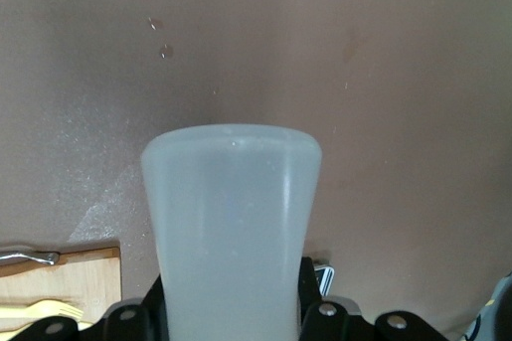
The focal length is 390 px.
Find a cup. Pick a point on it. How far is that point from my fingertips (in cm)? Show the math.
Where the fingertips would meet: at (239, 274), depth ≈ 16.4 cm
Cup: at (230, 188), depth ≈ 11.9 cm
Forward = object depth − fingertip depth = 11.9 − 16.4 = -4.5 cm
Right of the fingertips ≈ 0.0 cm
Down from the fingertips ≈ -4.3 cm
Total distance = √(forward² + right² + down²) = √((-4.5)² + 0.0² + (-4.3)²) = 6.2 cm
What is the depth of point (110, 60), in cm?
33.2
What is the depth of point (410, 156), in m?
0.54
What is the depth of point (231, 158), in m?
0.12
